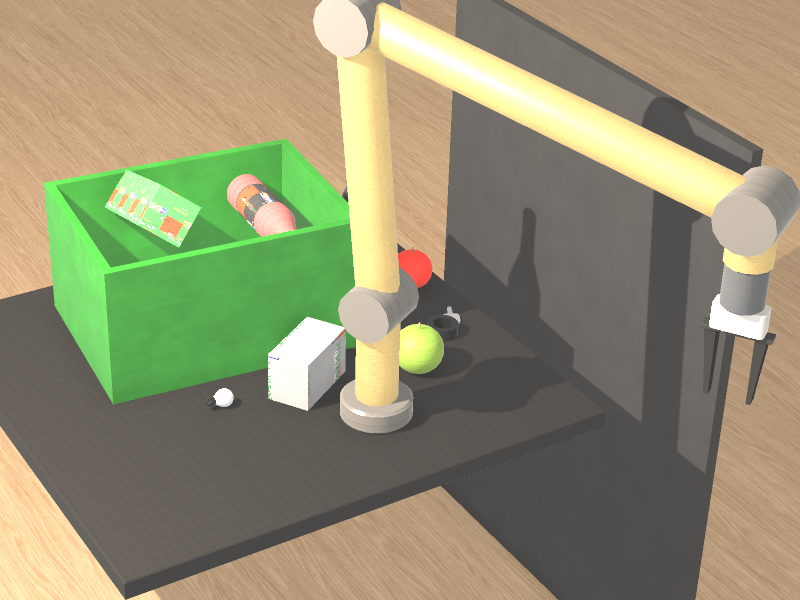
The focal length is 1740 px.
In this image, the depth of the bulb near (x=221, y=398) is roughly 252 centimeters.
In this image, the depth of the bottle near (x=259, y=206) is roughly 268 centimeters.
In this image, the depth of pixel (x=566, y=78) is roughly 279 centimeters.
